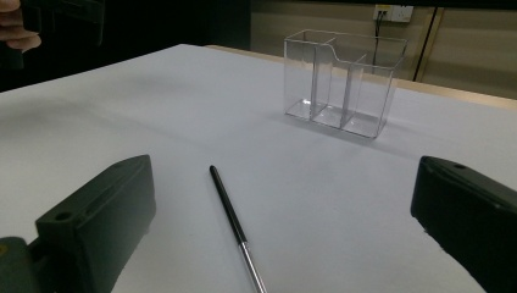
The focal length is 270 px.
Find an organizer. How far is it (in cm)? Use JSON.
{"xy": [342, 66], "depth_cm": 29.0}
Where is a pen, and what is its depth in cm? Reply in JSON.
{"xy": [228, 209], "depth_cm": 22.4}
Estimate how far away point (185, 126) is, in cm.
35.1
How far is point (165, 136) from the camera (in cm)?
33.4
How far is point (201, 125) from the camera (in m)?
0.354
